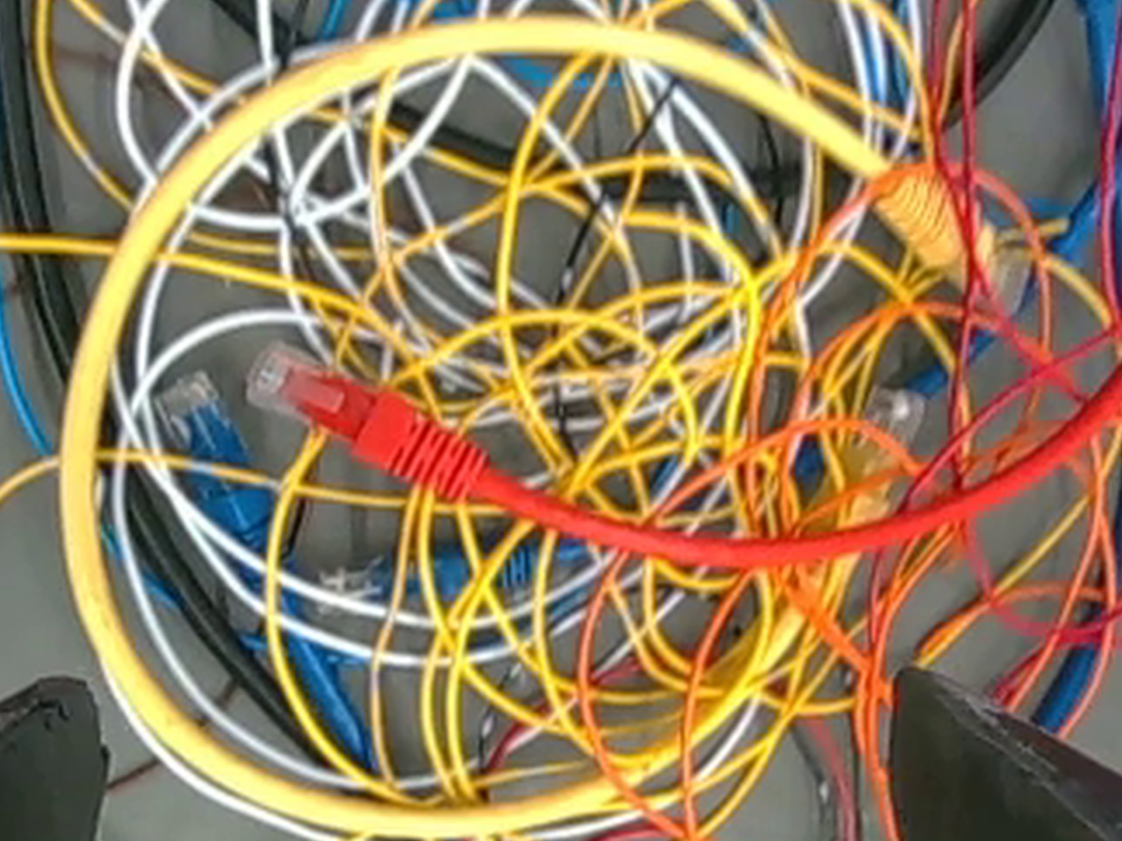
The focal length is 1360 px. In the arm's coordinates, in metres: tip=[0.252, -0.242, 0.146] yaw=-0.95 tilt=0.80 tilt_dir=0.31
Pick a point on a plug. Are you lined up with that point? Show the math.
Plug: at (363, 411)
Spot straight below the gripper: (307, 557)
Gap right in the image ≈ 0.007 m
Gap up in the image ≈ 0.029 m
Image right, in the arm's axes = (cos(yaw), sin(yaw)) = (cos(-0.95), sin(-0.95)) = (0.582, -0.813)
Image up, in the arm's axes = (-sin(yaw), cos(yaw)) = (0.813, 0.582)
Move = gap right × image right + gap up × image up = 0.007 × (0.582, -0.813) + 0.029 × (0.813, 0.582) = (0.028, 0.011) m
Goal = tip + move = (0.252, -0.242) + (0.028, 0.011) = (0.280, -0.231) m
Distance to move = √(0.028² + 0.011²) = 0.030 m
Lined up (within 0.02 m)? 0.030 ≥ 0.02, so no
